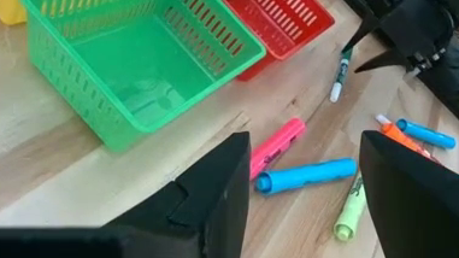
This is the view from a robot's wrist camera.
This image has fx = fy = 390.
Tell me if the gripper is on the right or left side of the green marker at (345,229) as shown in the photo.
left
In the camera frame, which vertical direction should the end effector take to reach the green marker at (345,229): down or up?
down
